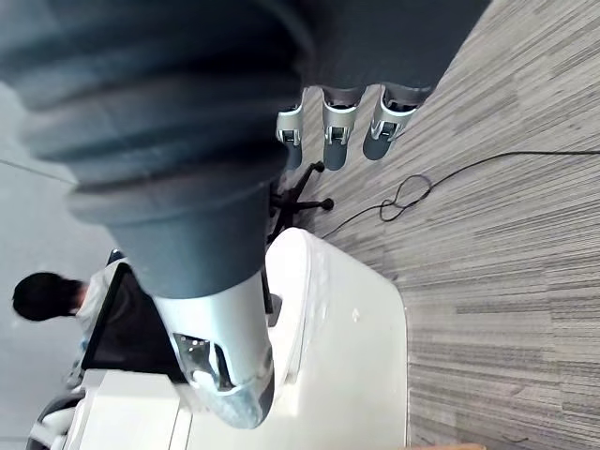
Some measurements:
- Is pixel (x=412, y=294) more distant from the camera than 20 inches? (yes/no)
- Yes.
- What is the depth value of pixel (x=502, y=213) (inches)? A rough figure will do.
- 28 inches from the camera.
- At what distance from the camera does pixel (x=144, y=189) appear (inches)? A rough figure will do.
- Around 2 inches.
